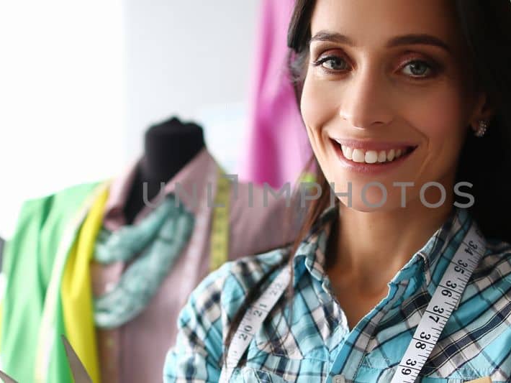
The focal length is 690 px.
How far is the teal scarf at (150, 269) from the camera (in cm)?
101.2
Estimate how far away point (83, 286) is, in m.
0.974
